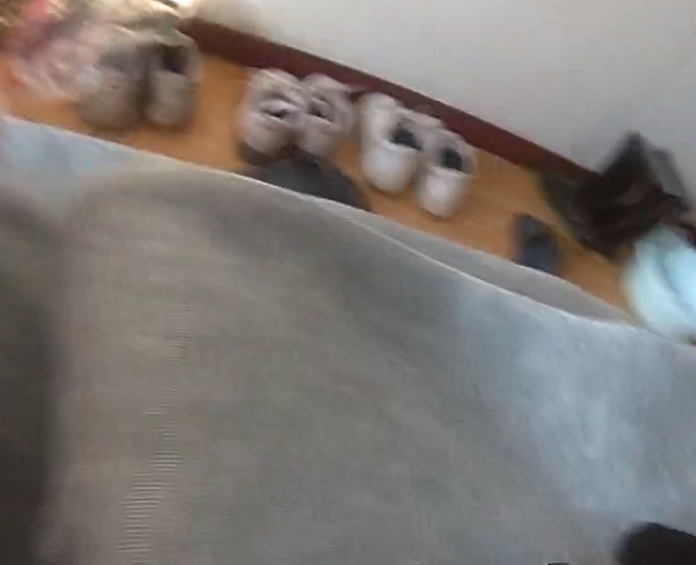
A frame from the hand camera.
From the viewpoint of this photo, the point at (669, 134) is 1.52 meters away.
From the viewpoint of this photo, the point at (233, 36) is 1.25 meters away.
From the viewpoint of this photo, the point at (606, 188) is 1.37 meters away.
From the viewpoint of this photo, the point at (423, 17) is 1.29 meters away.
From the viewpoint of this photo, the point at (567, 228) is 1.49 meters away.
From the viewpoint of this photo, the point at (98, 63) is 1.05 meters away.
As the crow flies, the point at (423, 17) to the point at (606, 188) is 0.50 meters.
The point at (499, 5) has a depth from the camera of 1.28 meters.
